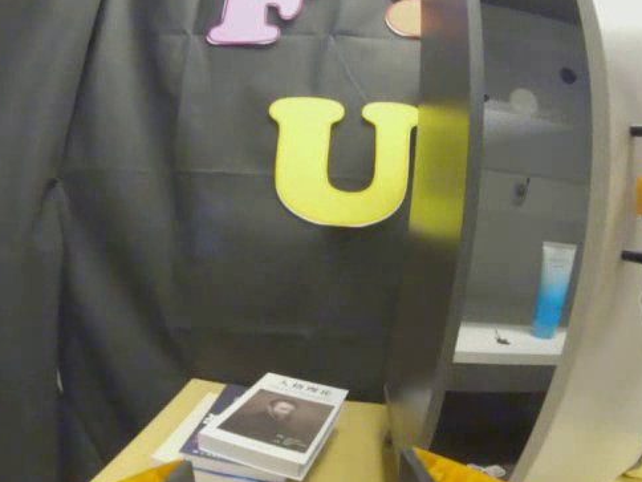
For the cabinet seen at (445, 199) versus point (390, 399), closer to the camera is the cabinet seen at (445, 199).
The distance from the camera to the tube seen at (553, 290) is 0.487 m.
The segment joining point (250, 5) and the shelf seen at (503, 344) has a length of 1.012 m.
The distance from the camera to the shelf seen at (503, 344) is 0.459 m.
In this photo, of point (13, 266) and point (398, 36), the one closer to the camera is point (13, 266).
From the viewpoint of this photo, point (33, 307) is 0.771 m away.
In terms of distance to the camera, between point (250, 5) and point (390, 393) the larger belongs to point (250, 5).
